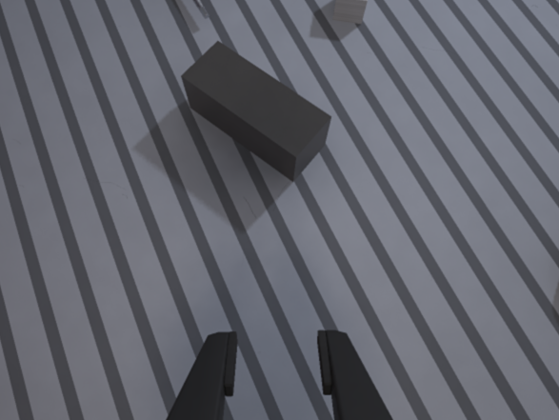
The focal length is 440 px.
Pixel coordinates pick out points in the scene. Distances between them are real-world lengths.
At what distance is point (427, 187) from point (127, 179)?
238 millimetres

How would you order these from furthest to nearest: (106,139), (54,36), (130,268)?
(54,36)
(106,139)
(130,268)

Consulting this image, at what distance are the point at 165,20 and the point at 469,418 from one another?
404mm

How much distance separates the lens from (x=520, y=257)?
33.3cm

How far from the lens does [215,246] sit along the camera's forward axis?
1.086 ft

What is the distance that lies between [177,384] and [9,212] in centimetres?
18.5

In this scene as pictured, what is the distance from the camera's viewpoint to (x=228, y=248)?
1.085 feet

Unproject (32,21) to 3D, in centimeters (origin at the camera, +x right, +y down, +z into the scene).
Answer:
(-22.5, -17.2, 40.2)

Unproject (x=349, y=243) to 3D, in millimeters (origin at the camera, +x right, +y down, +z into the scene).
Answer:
(53, 25, 334)

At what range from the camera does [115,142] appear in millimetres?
360

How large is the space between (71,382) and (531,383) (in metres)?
0.312

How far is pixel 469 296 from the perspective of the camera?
1.055ft

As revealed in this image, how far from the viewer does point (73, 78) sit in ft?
1.249

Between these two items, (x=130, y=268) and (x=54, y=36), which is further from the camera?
(x=54, y=36)

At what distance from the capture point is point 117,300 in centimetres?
31.5

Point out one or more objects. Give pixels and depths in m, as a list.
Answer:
- block [256, 110]: 0.324 m

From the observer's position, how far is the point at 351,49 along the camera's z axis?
0.398m

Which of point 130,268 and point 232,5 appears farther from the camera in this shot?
point 232,5
